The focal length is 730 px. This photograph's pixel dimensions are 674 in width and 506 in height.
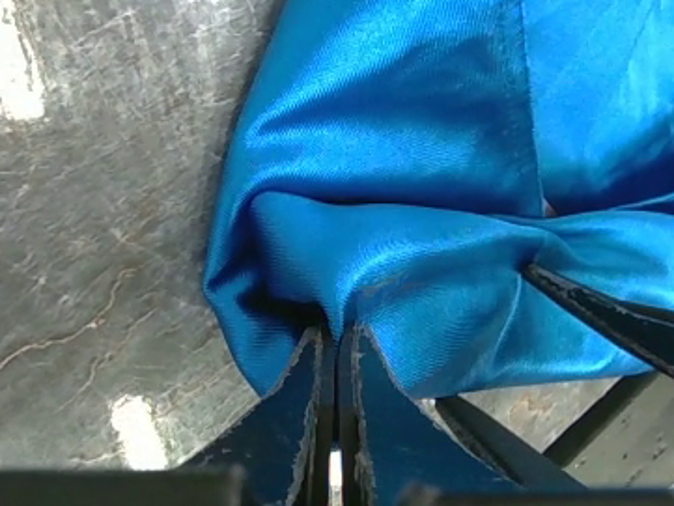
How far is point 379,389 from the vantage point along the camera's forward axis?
107mm

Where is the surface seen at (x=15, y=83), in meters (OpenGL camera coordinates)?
(-0.053, 0.028, -0.120)

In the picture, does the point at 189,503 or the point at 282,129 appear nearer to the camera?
the point at 189,503

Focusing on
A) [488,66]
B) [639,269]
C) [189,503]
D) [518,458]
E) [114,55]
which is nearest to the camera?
[189,503]

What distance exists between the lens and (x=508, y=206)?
0.211 meters

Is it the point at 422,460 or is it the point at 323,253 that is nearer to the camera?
the point at 422,460

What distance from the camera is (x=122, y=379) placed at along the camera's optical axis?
0.503ft

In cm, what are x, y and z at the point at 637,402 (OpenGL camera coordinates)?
(15.2, -7.5, -36.6)

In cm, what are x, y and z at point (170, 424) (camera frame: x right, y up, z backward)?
(-3.8, -3.9, -16.6)

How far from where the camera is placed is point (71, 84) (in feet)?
0.413

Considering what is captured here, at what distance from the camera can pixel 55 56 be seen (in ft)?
0.402

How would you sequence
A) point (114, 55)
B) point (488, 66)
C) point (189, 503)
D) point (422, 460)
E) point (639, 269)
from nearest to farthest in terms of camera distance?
1. point (189, 503)
2. point (422, 460)
3. point (114, 55)
4. point (488, 66)
5. point (639, 269)

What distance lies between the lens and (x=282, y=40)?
0.490ft

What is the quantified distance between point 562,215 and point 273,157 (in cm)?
12.9

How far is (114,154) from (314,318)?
0.053m

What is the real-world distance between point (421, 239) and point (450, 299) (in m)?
0.025

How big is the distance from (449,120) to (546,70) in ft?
0.171

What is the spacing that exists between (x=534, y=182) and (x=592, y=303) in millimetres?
41

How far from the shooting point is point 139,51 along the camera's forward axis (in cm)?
13.2

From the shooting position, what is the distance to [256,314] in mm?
159

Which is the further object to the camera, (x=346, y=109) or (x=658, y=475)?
(x=658, y=475)

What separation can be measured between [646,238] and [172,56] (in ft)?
0.568

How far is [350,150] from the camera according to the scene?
16.8cm
